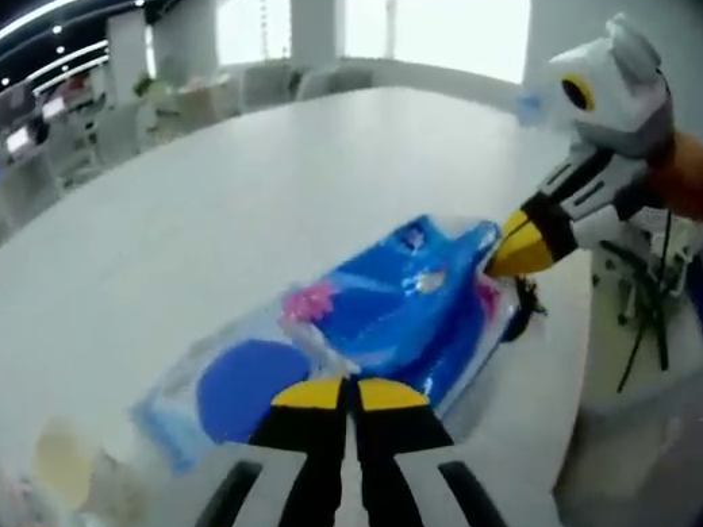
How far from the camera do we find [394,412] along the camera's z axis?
82mm

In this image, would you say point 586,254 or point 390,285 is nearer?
point 390,285

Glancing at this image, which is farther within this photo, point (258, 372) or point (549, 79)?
point (549, 79)

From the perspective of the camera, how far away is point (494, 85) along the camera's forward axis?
1.616 m

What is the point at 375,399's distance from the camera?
3.58 inches

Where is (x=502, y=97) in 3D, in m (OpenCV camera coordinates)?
(1.110, -1.198, 1.628)

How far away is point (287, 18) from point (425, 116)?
8.600 feet

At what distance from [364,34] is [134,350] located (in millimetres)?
2795

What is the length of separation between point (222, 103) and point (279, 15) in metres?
1.249

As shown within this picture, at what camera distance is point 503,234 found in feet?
0.573

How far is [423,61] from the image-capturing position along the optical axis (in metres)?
1.844

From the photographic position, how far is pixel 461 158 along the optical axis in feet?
2.066

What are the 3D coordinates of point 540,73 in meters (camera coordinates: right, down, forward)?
(1.315, -1.295, 1.329)

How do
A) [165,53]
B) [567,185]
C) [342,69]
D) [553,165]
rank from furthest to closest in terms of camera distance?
[165,53] > [342,69] > [553,165] > [567,185]

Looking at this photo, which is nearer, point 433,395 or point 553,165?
point 433,395

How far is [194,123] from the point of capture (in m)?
2.527

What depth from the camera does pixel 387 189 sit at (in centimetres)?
48.6

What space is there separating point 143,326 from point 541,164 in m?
0.966

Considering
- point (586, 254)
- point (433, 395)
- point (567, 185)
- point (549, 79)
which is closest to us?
point (433, 395)

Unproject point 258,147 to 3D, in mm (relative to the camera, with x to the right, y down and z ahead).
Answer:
(-234, -292, 659)

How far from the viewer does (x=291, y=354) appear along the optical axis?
24.1 centimetres

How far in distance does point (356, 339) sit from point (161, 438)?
0.183 meters

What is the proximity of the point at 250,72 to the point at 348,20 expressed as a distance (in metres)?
1.058
